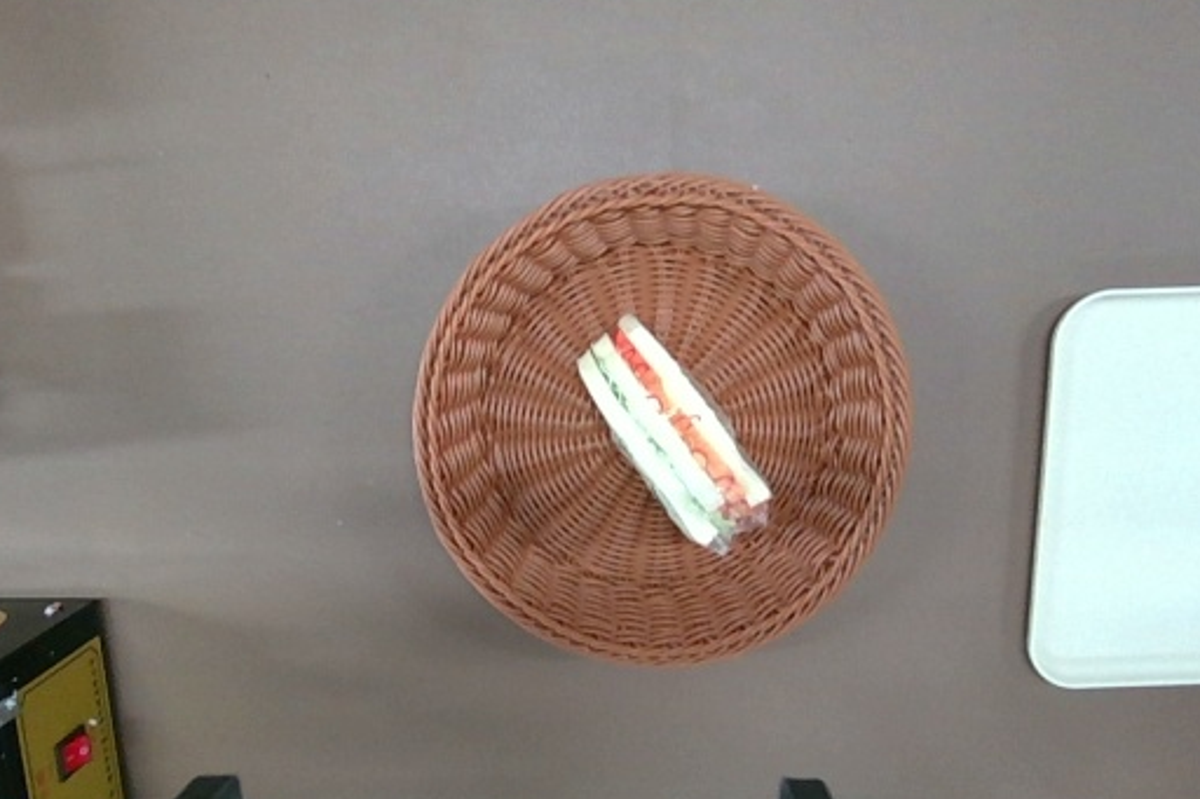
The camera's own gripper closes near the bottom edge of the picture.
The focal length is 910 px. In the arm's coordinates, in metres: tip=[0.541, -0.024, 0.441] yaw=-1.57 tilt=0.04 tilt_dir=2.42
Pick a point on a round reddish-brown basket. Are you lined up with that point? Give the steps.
Round reddish-brown basket: at (512, 563)
Where the gripper would land: (582, 450)
Error right in the image ≈ -0.045 m
Error up in the image ≈ -0.069 m
Image right, in the arm's axes = (cos(yaw), sin(yaw)) = (cos(-1.57), sin(-1.57)) = (0.001, -1.000)
Image up, in the arm's axes = (-sin(yaw), cos(yaw)) = (1.000, 0.001)
Move = error right × image right + error up × image up = -0.045 × (0.001, -1.000) + (-0.069) × (1.000, 0.001) = (-0.069, 0.045) m
Target = tip + move = (0.541, -0.024) + (-0.069, 0.045) = (0.472, 0.021) m
Distance to move = √((-0.069)² + 0.045²) = 0.082 m
Lined up (within 0.02 m)? 0.082 ≥ 0.02, so no
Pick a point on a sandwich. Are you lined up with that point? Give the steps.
Sandwich: at (673, 429)
Where the gripper would land: (582, 450)
Error right in the image ≈ 0.052 m
Error up in the image ≈ 0.023 m
Image right, in the arm's axes = (cos(yaw), sin(yaw)) = (cos(-1.57), sin(-1.57)) = (0.001, -1.000)
Image up, in the arm's axes = (-sin(yaw), cos(yaw)) = (1.000, 0.001)
Move = error right × image right + error up × image up = 0.052 × (0.001, -1.000) + 0.023 × (1.000, 0.001) = (0.023, -0.052) m
Target = tip + move = (0.541, -0.024) + (0.023, -0.052) = (0.564, -0.076) m
Distance to move = √(0.023² + (-0.052)²) = 0.057 m
Lined up (within 0.02 m)? 0.057 ≥ 0.02, so no
